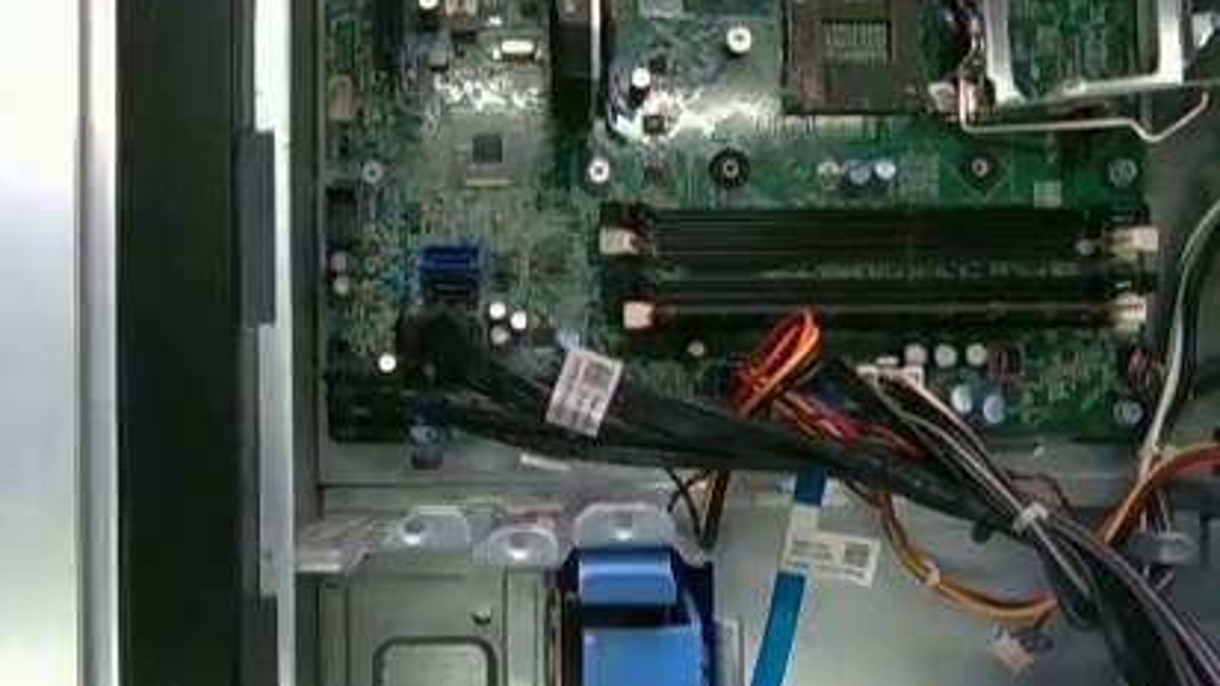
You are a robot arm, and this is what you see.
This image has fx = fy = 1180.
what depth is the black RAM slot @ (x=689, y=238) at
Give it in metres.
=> 0.337 meters
